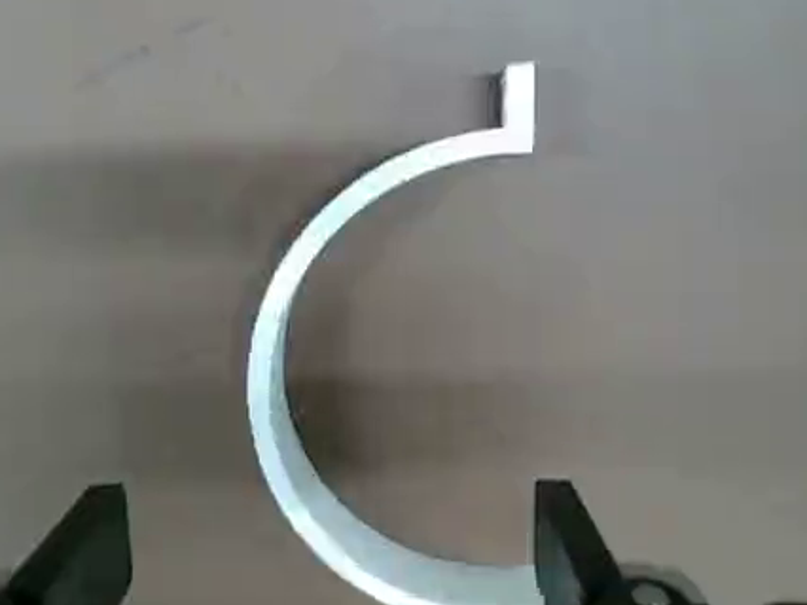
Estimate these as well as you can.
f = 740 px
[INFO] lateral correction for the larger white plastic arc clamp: 3.1 cm right.
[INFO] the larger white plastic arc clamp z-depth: 23.2 cm.
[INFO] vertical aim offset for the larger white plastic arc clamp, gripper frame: 6.7 cm down.
